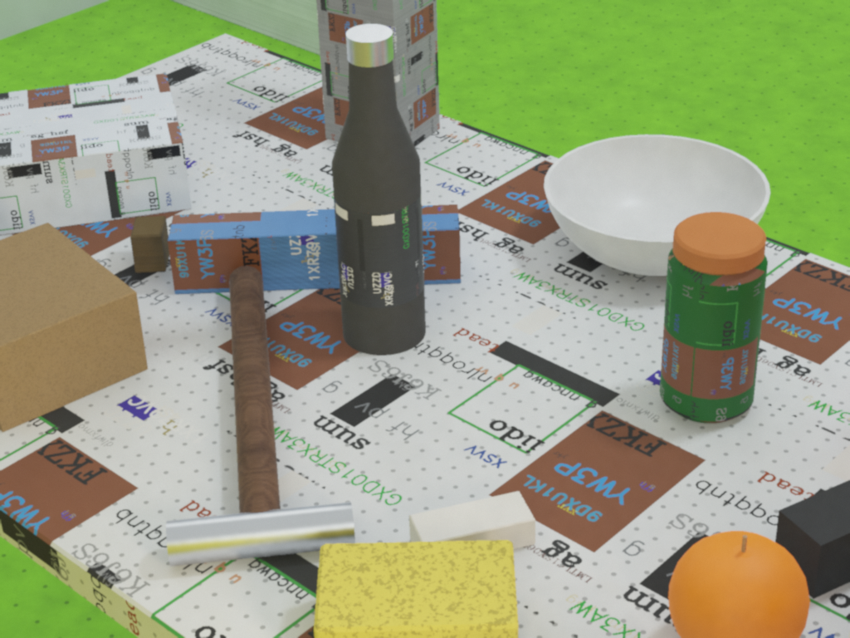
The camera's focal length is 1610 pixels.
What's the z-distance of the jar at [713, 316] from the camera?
1006 millimeters.
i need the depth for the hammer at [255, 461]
997 millimeters.
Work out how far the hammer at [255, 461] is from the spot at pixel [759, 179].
470 millimeters.
